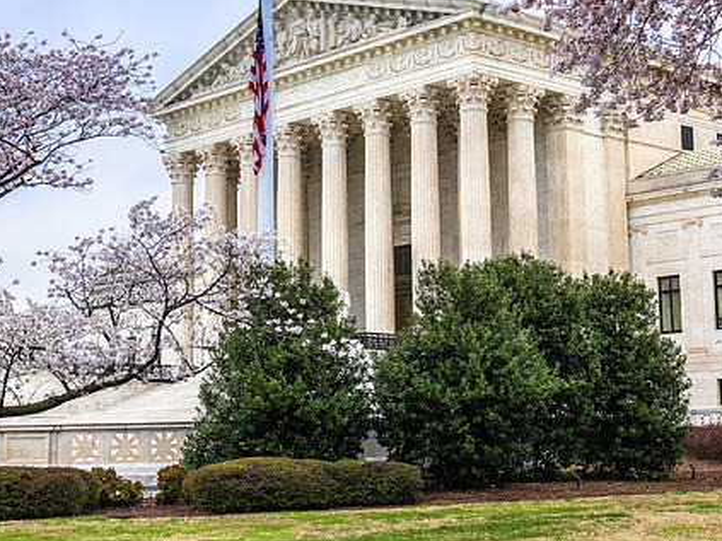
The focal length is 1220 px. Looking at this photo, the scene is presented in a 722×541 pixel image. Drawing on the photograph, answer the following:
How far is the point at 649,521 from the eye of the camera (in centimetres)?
1973

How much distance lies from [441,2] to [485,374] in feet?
88.2

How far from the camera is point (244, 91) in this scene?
198ft

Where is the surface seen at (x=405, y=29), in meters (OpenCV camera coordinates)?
(1.89, -10.30, 51.98)

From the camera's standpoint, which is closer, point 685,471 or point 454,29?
point 685,471

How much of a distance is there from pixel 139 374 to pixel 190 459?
10.4 metres

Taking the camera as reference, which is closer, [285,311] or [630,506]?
[630,506]

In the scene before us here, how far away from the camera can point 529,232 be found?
5108cm

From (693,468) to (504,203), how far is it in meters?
27.8

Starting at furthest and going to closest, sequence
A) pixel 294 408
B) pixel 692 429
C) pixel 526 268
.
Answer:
pixel 692 429 → pixel 526 268 → pixel 294 408

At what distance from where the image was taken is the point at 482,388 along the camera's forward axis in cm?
2675

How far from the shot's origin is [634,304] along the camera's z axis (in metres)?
31.1

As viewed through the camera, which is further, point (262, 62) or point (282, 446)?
point (262, 62)

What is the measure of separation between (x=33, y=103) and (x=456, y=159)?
4663cm

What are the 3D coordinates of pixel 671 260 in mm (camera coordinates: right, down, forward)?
(13829, -491, 55376)

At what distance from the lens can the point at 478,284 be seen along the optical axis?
29047 mm

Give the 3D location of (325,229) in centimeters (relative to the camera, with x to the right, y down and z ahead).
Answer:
(-166, -190, 5621)

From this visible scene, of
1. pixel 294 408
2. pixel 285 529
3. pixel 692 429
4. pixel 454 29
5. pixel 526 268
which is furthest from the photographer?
pixel 454 29

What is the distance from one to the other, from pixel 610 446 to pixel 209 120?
123 ft

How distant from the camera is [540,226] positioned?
180ft

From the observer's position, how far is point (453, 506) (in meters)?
23.5

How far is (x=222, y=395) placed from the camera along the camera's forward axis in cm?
2770

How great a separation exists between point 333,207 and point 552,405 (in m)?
27.3
